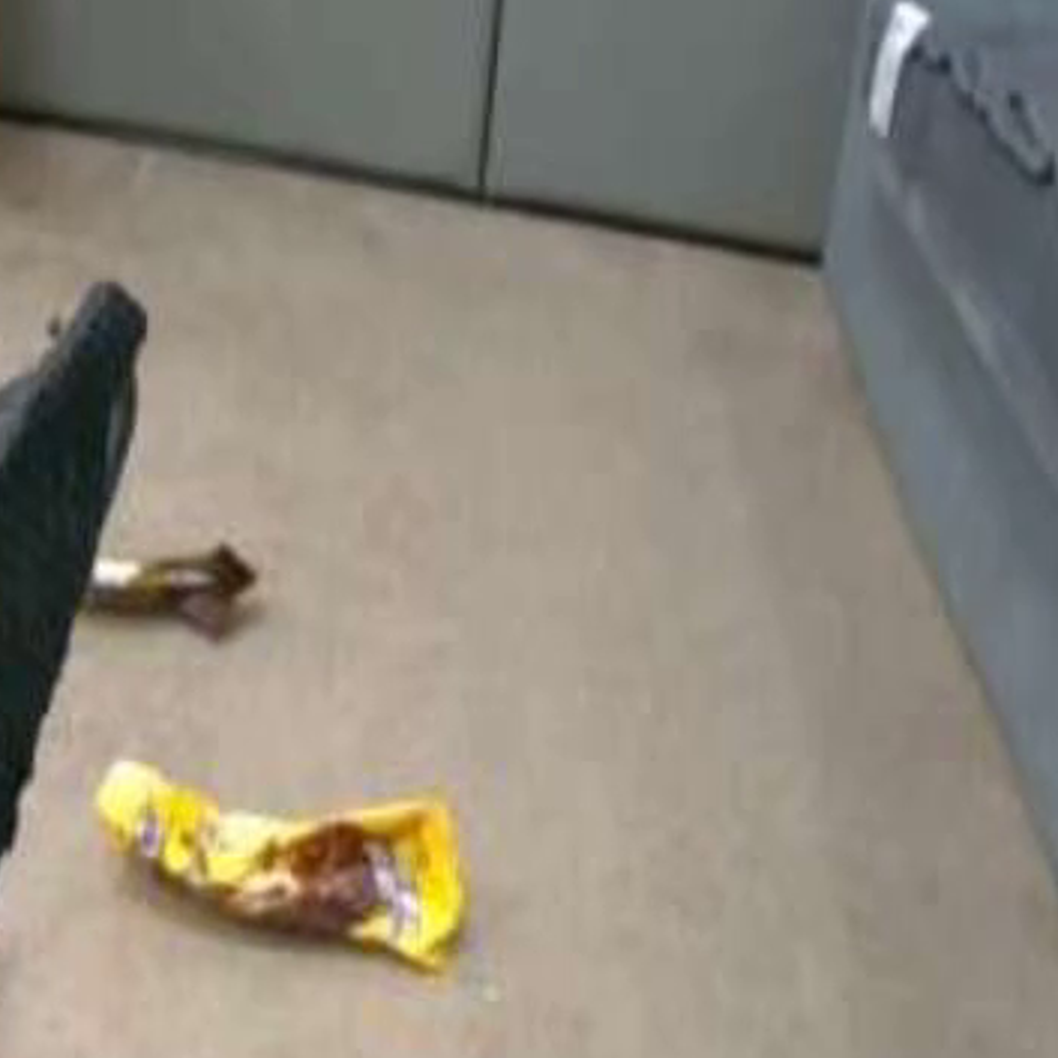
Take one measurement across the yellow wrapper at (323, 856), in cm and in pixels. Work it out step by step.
Physical size ≈ 19.2 cm
Edges: (96, 796), (464, 893)
Size in the image = sqrt((464 - 96)^2 + (893 - 796)^2) = 381 px
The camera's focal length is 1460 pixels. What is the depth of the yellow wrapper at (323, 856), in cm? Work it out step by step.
Depth = focal length * physical size / size in the image = 1460 * 19.2 / 381 = 73.6 cm
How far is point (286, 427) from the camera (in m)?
1.17
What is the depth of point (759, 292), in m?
1.62
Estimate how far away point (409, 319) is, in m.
1.38
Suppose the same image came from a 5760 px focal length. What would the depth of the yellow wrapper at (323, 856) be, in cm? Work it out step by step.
Depth = focal length * physical size / size in the image = 5760 * 19.2 / 381 = 290.3 cm
